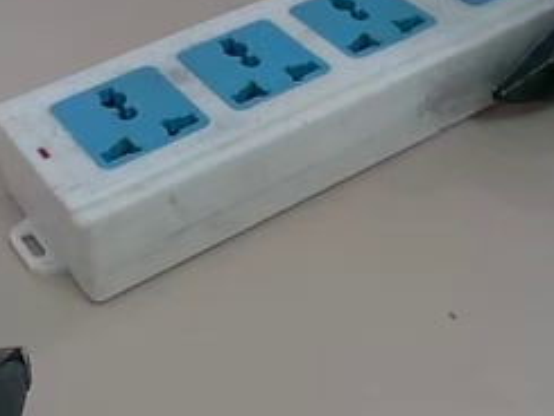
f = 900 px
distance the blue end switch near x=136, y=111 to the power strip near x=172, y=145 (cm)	1.7
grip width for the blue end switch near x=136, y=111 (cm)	3.2
